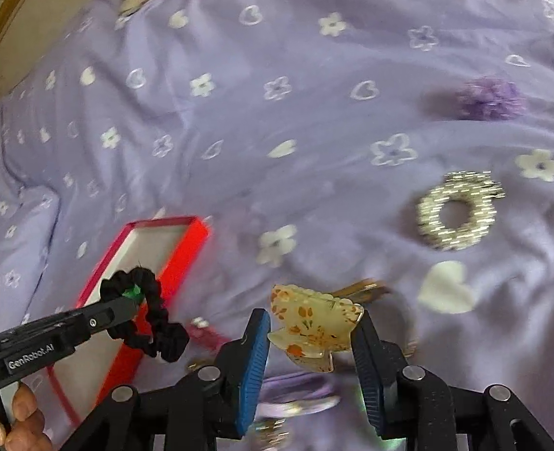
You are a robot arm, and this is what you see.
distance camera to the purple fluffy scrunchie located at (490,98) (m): 0.22
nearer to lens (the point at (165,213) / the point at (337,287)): point at (337,287)
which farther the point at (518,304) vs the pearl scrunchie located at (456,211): pearl scrunchie located at (456,211)
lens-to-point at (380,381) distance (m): 0.07
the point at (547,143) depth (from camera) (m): 0.18
